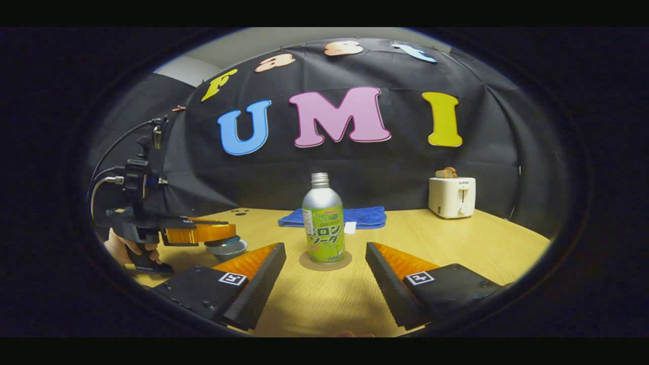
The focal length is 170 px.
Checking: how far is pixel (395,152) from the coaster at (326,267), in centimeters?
roughly 48.2 cm

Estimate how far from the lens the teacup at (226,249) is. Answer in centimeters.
It's about 22.1 cm away.

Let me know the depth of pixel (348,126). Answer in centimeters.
54.6 cm from the camera.

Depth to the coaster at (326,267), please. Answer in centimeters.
Depth: 25.5 cm.

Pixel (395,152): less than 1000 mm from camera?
Yep

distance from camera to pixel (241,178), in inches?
About 26.9 in from the camera.

